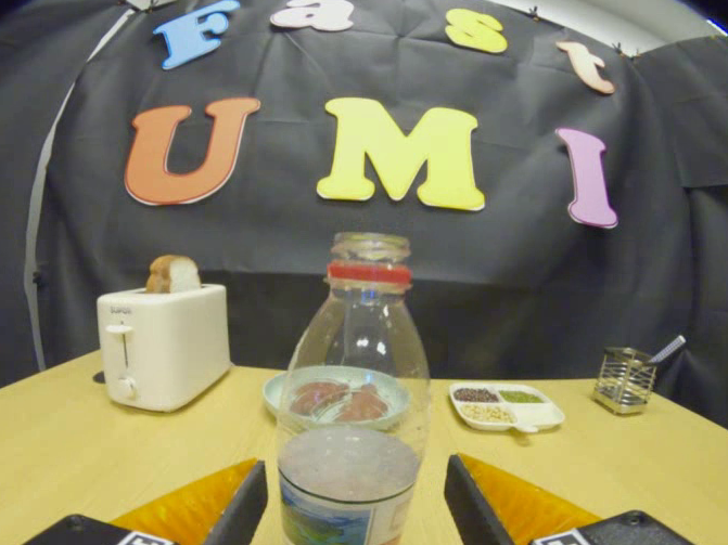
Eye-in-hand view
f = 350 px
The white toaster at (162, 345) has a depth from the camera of 37.2 cm.
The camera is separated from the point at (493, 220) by 70.9 cm.
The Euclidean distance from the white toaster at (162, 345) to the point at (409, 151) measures 63.4 cm.
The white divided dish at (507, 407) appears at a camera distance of 44.1 cm.
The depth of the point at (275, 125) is 69.8 cm.
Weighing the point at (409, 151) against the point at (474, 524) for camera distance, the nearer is the point at (474, 524).
